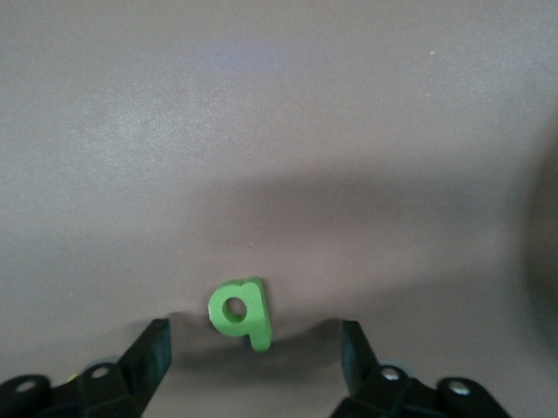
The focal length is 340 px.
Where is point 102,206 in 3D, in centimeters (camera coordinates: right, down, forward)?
(-7.9, -0.2, 14.9)

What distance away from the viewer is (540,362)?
0.504ft

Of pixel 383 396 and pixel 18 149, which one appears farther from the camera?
pixel 18 149

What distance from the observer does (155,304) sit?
0.154 meters

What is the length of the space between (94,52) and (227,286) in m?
0.114

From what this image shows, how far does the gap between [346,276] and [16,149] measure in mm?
156

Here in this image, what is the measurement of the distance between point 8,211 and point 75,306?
52mm

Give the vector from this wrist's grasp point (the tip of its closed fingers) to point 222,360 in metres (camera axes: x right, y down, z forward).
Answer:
(-0.016, 0.010, -0.007)

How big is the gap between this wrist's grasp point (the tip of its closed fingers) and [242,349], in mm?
12

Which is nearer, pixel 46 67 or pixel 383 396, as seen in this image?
pixel 383 396

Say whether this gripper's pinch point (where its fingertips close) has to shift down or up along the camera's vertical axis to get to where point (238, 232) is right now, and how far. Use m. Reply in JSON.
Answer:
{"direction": "up", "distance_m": 0.050}

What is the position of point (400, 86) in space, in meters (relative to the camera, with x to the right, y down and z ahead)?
(0.050, -0.052, 0.140)

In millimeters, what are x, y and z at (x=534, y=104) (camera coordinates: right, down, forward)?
(106, -45, 140)

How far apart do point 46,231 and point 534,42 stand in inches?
8.81

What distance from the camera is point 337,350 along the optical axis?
155mm

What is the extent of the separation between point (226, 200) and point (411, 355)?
111 mm

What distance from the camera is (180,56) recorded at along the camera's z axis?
140 millimetres

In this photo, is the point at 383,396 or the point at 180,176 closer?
the point at 383,396

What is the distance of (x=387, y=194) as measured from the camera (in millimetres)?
146

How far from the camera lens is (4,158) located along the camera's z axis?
147 millimetres

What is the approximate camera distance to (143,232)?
0.150 meters

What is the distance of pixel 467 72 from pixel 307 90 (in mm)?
67

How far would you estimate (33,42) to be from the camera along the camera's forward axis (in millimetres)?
141

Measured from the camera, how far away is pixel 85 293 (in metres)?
0.154

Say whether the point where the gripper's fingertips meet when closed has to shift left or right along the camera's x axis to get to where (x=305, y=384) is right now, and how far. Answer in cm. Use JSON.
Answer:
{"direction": "right", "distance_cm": 2.2}
